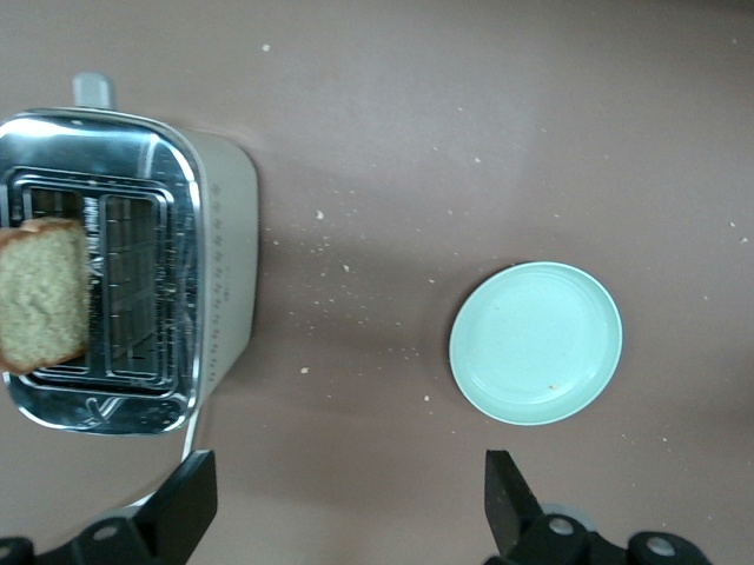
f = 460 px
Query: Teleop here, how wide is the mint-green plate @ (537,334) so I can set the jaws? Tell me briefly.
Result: The breadth of the mint-green plate @ (537,334) is about 197 millimetres.
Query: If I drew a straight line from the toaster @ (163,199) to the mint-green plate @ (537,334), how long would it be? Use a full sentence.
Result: The distance from the toaster @ (163,199) to the mint-green plate @ (537,334) is 416 millimetres.
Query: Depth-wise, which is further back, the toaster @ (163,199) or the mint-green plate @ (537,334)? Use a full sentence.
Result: Of the pair the toaster @ (163,199) and the mint-green plate @ (537,334), the one farther out is the mint-green plate.
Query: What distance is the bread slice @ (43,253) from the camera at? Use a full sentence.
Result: The estimated depth of the bread slice @ (43,253) from the camera is 313 millimetres.
